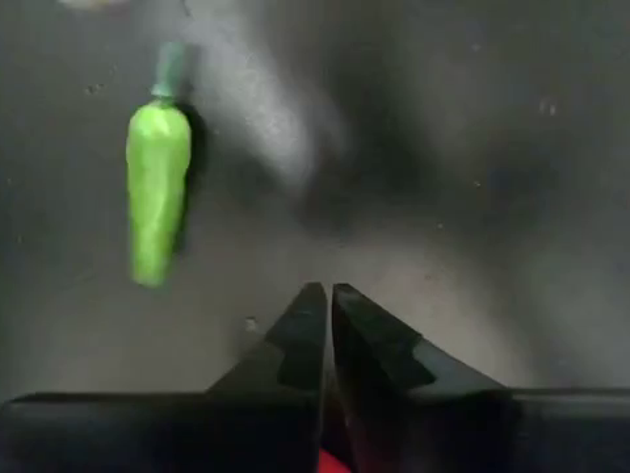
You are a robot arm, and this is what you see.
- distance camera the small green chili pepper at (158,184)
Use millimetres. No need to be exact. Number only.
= 118
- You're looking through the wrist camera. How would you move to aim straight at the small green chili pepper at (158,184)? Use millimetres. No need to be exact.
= 48 to the left, 27 up
